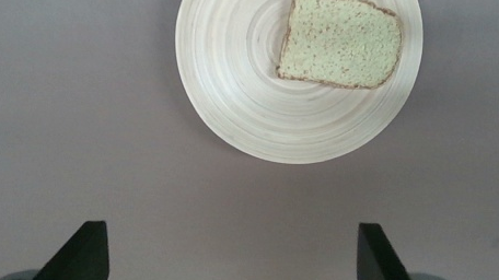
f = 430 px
Find the depth of the plate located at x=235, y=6. Answer: 0.524 metres
The bread located at x=341, y=42 sideways from the fingers: how far? Answer: right: 0.112 metres
how far is the bread located at x=341, y=42 in front of gripper along the direction its pointing Answer: 0.371 metres
Identify whether the end effector should move up or down in the wrist image to point at the plate. Answer: up
